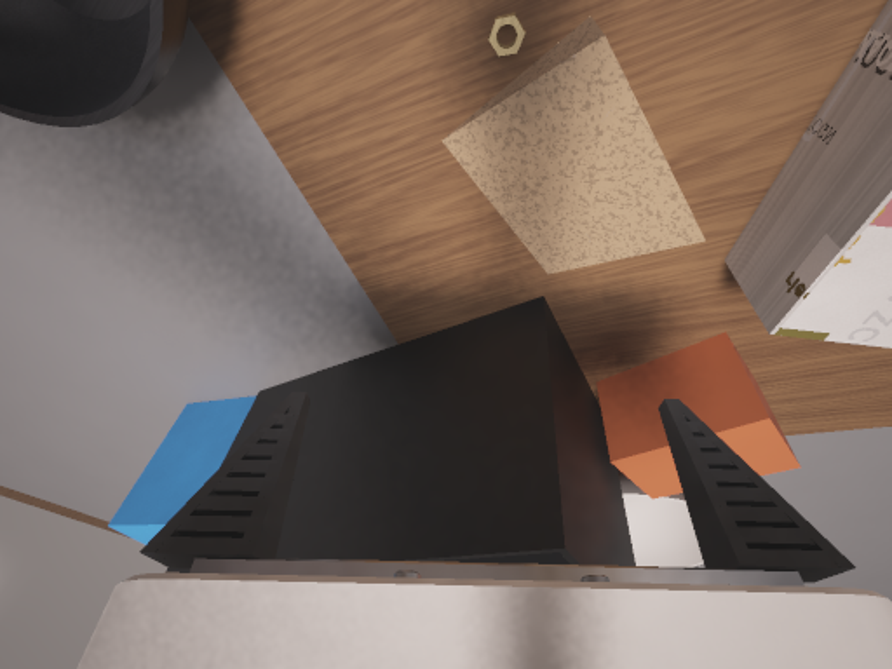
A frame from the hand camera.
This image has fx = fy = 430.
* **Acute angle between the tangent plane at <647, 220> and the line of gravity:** 65 degrees
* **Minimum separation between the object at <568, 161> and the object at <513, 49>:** 0.7 cm
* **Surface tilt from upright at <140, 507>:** 0 degrees
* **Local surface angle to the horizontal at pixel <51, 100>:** 82 degrees
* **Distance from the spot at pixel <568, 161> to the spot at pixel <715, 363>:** 12.9 cm
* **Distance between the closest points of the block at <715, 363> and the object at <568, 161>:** 8.0 cm
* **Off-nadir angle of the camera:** 45 degrees
